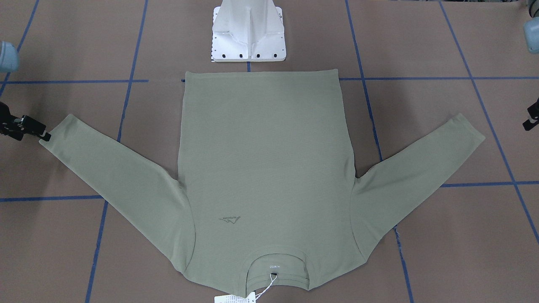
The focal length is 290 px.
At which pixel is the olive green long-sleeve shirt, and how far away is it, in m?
(266, 169), 0.860 m
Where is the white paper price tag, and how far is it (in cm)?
(251, 298), 71.6 cm
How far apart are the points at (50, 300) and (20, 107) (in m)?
0.599
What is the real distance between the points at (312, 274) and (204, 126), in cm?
53.3
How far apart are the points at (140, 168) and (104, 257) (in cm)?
24.8
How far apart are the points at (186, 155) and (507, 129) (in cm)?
104.5
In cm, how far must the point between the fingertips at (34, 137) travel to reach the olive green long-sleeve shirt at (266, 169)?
65.8
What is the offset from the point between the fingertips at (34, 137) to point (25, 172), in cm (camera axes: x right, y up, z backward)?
-3.2, -9.7, -0.8
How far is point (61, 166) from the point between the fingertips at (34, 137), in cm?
10.4
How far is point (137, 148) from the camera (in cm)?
87.5
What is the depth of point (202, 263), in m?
0.749
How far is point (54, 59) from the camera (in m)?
0.999
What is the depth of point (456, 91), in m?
1.017
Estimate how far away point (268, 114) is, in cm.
94.0
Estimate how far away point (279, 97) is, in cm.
97.0
